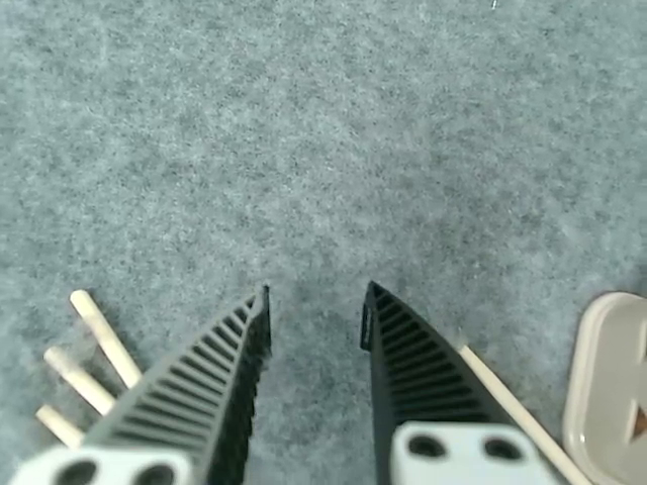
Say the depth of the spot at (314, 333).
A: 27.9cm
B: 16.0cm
B: 16.0cm
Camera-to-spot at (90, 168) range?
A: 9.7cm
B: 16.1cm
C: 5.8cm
B: 16.1cm
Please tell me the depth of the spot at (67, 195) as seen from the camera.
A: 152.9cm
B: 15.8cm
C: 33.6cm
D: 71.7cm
B: 15.8cm
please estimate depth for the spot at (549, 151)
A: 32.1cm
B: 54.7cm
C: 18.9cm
C: 18.9cm
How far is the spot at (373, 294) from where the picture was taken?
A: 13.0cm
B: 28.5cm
A: 13.0cm
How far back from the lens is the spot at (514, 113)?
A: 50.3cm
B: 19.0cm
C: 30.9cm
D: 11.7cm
B: 19.0cm
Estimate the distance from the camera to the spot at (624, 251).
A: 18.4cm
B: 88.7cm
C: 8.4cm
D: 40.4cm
A: 18.4cm
